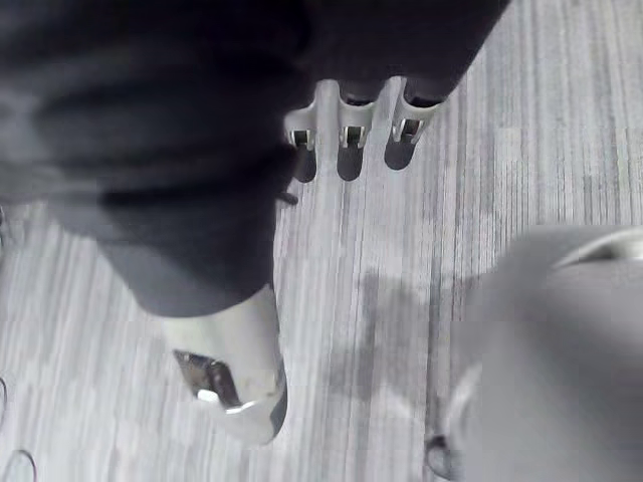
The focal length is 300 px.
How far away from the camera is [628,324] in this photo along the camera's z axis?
0.529 feet

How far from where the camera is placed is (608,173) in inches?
20.60

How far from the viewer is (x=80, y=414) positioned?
869 millimetres

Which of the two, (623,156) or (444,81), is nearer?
(444,81)

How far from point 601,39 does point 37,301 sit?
5.580 ft

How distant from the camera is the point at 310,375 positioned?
64.4cm

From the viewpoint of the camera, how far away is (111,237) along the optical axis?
0.216ft

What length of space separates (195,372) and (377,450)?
63.6 centimetres

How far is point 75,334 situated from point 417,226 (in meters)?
1.05

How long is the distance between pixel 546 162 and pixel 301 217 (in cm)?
48.9

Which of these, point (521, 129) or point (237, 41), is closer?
point (237, 41)

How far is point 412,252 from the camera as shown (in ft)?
2.00

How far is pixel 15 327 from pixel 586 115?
5.772 feet

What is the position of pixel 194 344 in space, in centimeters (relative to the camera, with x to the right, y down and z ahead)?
(-2.4, 1.9, 6.1)

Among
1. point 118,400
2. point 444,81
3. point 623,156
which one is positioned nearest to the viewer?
point 444,81

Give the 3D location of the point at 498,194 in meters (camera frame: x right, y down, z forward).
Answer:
(0.354, -0.110, 0.577)

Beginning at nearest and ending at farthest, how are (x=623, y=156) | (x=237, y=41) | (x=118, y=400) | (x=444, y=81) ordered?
1. (x=237, y=41)
2. (x=444, y=81)
3. (x=623, y=156)
4. (x=118, y=400)

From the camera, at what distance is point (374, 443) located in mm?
576

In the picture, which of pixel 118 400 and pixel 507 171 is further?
pixel 118 400

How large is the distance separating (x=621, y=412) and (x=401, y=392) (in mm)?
506

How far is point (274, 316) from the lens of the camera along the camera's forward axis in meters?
0.07

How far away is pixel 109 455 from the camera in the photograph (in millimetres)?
802

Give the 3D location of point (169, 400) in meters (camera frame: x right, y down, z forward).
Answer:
(-0.359, 0.371, 0.761)
